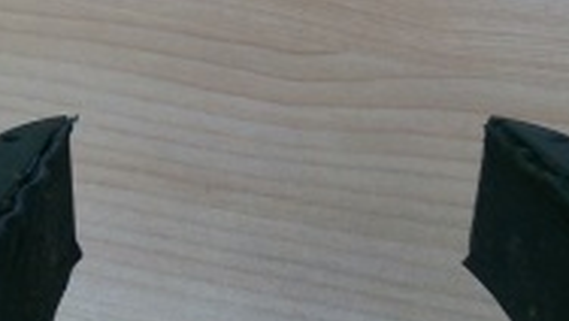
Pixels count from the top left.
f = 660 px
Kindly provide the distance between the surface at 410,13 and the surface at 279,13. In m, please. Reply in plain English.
From the surface at 410,13 to the surface at 279,13 it is 0.039 m.
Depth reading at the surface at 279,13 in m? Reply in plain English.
In camera coordinates, the surface at 279,13 has a depth of 0.194 m.
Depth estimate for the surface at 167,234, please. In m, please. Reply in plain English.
The surface at 167,234 appears at a camera distance of 0.153 m.
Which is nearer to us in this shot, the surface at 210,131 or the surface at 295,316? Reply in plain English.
Looking at the surface at 210,131 and the surface at 295,316, the camera sits closer to the surface at 295,316.
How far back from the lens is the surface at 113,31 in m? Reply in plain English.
The depth of the surface at 113,31 is 0.186 m.
